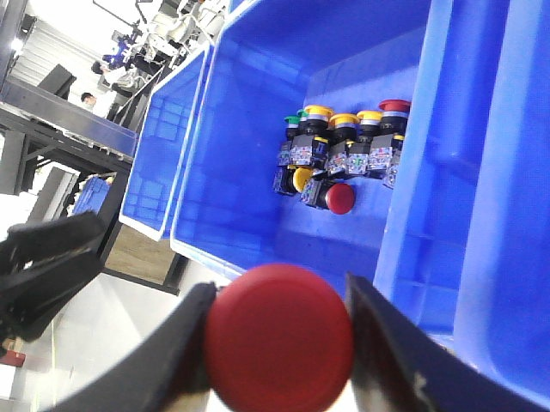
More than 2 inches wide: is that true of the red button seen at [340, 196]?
nope
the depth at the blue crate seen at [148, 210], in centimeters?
Maybe 104.3 centimeters.
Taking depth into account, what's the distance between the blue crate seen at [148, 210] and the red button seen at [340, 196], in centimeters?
It's about 66.7 centimeters.
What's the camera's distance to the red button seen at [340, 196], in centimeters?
About 50.7 centimeters.
